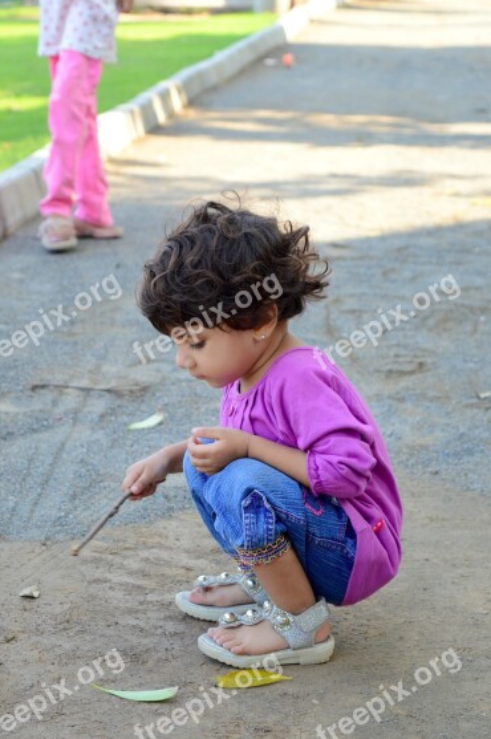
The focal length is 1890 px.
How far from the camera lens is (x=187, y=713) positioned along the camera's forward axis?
3718 millimetres

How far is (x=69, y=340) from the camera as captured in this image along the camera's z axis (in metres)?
7.14

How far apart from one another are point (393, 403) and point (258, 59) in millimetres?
14280

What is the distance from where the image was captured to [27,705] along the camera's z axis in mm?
3737

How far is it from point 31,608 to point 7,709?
60cm

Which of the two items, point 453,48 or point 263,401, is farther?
point 453,48

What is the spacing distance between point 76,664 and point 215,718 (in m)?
0.42

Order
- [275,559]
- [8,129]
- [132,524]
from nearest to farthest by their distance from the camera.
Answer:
1. [275,559]
2. [132,524]
3. [8,129]

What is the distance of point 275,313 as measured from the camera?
3902 millimetres

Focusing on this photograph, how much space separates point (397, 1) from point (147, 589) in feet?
94.6

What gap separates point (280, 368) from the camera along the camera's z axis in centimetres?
388

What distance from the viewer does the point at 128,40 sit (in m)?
20.4

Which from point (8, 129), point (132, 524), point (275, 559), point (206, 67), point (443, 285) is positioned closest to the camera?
point (275, 559)

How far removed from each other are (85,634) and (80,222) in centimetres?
537

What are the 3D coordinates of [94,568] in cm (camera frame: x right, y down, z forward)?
(-37, 48, 460)

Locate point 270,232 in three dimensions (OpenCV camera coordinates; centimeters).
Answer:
(5, -28, 389)

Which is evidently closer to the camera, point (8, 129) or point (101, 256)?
point (101, 256)

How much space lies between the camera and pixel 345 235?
9461mm

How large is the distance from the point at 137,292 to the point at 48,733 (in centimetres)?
96

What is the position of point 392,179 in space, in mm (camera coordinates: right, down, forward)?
(882, -1141, 11386)

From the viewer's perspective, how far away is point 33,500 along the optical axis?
5.16 meters

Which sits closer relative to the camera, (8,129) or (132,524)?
(132,524)

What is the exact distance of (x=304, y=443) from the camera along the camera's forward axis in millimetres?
3720
